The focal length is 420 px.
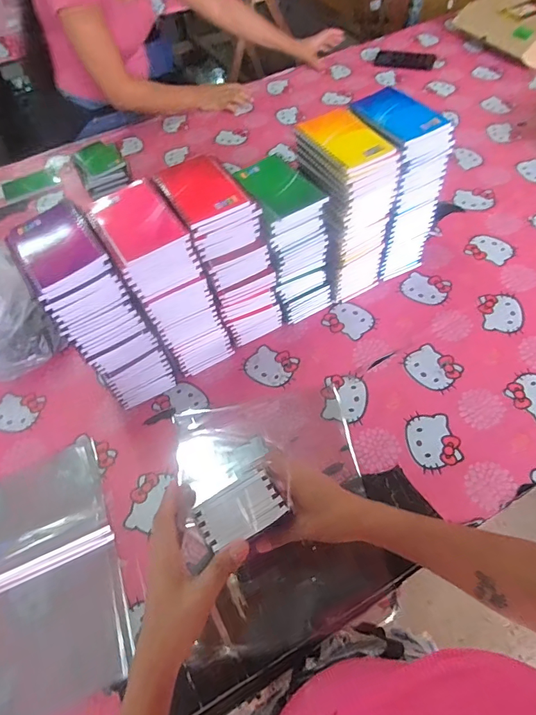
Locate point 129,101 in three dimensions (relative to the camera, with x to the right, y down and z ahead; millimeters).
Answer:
(-364, -671, 1107)

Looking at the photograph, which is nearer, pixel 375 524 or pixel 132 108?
pixel 375 524

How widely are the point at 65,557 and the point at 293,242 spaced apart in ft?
1.781

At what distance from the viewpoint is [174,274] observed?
53.6 centimetres

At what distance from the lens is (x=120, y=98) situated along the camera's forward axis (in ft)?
3.598

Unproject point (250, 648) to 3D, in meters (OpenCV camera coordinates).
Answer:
(-0.021, 0.349, 0.508)

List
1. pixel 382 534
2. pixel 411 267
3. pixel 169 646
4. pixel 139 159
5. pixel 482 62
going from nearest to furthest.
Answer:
pixel 169 646, pixel 382 534, pixel 411 267, pixel 139 159, pixel 482 62

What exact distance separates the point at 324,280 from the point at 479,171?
0.538 meters

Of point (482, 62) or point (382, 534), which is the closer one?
point (382, 534)

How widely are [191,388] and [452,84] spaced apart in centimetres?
114.7

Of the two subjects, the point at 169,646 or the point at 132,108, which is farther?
the point at 132,108

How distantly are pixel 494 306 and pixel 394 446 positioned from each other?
1.111 ft

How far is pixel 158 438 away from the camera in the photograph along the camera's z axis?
2.146ft

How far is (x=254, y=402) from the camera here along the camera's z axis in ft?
2.226

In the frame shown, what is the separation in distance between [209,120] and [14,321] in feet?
2.630

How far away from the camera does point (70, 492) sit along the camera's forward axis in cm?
62.2

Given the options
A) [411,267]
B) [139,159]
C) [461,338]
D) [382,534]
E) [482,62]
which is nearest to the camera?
[382,534]

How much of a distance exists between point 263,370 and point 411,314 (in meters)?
0.285

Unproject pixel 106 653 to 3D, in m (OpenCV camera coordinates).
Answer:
(-0.195, 0.357, 0.510)

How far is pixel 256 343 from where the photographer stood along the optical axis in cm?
73.8

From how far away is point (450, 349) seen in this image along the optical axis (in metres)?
0.711

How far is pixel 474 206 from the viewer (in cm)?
90.3

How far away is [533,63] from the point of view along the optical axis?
1145 mm
